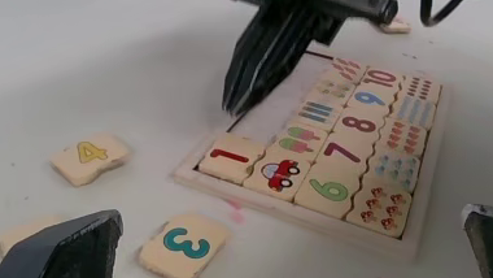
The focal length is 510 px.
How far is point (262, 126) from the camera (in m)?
0.311
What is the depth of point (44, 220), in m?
0.233
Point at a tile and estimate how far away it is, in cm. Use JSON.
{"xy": [190, 238], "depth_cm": 23.2}
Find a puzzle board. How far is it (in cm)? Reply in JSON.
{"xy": [334, 156], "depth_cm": 29.2}
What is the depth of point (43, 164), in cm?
26.7
